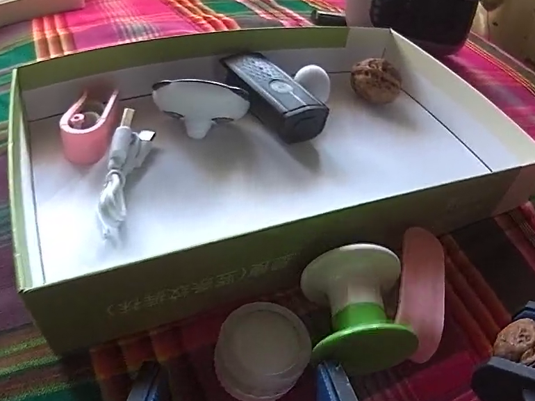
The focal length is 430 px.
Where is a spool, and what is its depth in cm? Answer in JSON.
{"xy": [349, 277], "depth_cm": 12.7}
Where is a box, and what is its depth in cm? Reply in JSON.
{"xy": [230, 212], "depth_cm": 17.2}
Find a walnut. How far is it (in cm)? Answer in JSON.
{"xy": [376, 80], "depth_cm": 22.2}
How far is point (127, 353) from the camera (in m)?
0.132
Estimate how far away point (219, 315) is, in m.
0.143
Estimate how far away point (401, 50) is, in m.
0.245
